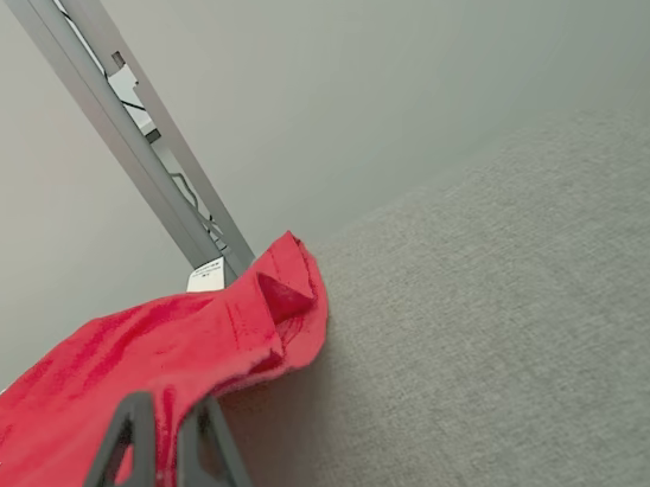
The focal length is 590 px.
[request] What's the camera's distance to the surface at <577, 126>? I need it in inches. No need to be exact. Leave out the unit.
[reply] 14
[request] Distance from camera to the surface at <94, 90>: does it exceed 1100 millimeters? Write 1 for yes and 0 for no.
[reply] 0
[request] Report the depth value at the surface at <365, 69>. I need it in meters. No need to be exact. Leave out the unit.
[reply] 0.60
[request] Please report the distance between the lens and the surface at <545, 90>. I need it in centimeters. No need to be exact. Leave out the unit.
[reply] 64
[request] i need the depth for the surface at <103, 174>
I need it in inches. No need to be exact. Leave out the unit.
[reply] 23
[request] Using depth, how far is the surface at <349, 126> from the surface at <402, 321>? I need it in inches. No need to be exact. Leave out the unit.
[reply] 15
